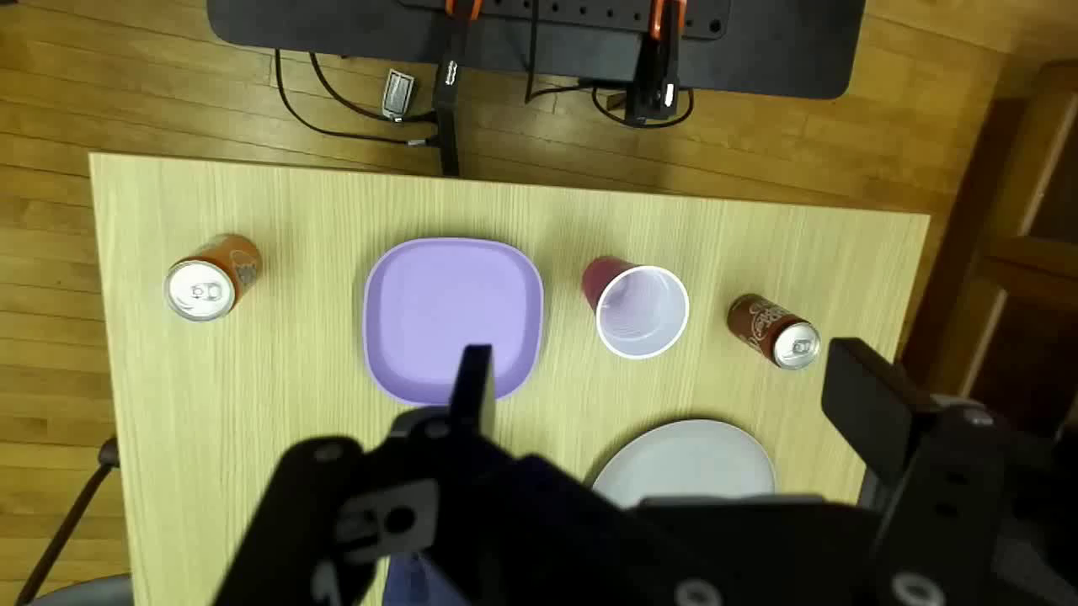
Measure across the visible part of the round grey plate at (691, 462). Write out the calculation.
Actual size ≈ 21.5 cm
Edges: (604, 466), (767, 454)
Apparent size = sqrt((767 - 604)^2 + (466 - 454)^2) = 163 px
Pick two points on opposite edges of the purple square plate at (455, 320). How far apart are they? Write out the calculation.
Actual size ≈ 18.7 cm
Edges: (362, 321), (542, 321)
Apparent size = 542 - 362 = 180 px
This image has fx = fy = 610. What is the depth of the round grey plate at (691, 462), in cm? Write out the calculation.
Depth = focal length * actual size / apparent size = 610 * 21.5 / 163 = 80.5 cm
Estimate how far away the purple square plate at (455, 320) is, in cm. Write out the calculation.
Depth = focal length * actual size / apparent size = 610 * 18.7 / 180 = 63.4 cm
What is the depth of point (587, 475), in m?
0.760
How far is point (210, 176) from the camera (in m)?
0.580
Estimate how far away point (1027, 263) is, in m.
1.360
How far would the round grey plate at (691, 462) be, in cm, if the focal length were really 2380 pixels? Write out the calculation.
Depth = focal length * actual size / apparent size = 2380 * 21.5 / 163 = 313.9 cm
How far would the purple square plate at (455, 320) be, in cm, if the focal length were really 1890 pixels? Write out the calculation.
Depth = focal length * actual size / apparent size = 1890 * 18.7 / 180 = 196.3 cm
